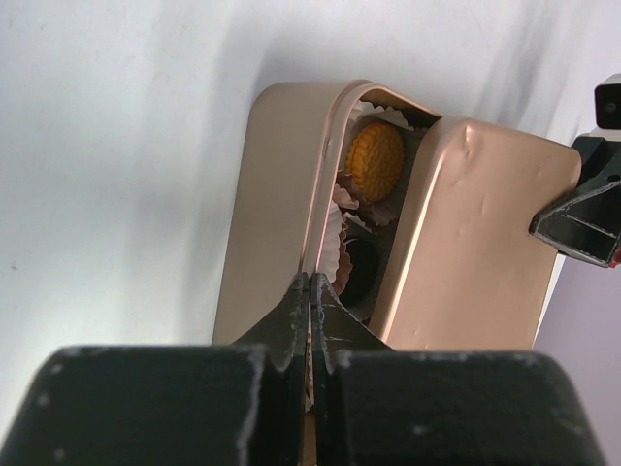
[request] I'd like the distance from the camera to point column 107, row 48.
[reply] I'd say 13.0 centimetres.
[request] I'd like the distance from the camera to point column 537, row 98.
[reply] I'd say 40.4 centimetres.
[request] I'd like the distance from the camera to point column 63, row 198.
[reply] I'd say 13.2 centimetres.
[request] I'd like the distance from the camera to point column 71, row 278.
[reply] I'd say 14.1 centimetres.
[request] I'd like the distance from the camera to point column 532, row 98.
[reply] I'd say 39.5 centimetres.
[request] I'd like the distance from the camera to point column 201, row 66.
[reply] I'd say 15.3 centimetres.
